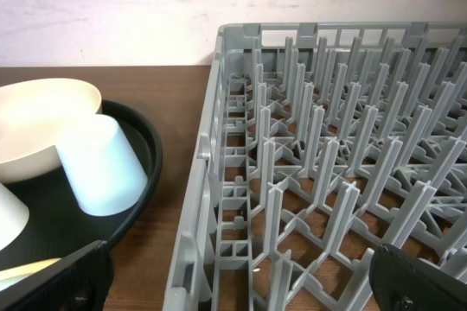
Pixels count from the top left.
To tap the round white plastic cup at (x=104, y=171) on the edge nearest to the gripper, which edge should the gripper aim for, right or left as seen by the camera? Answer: right
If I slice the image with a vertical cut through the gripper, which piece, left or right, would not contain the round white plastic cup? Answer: right
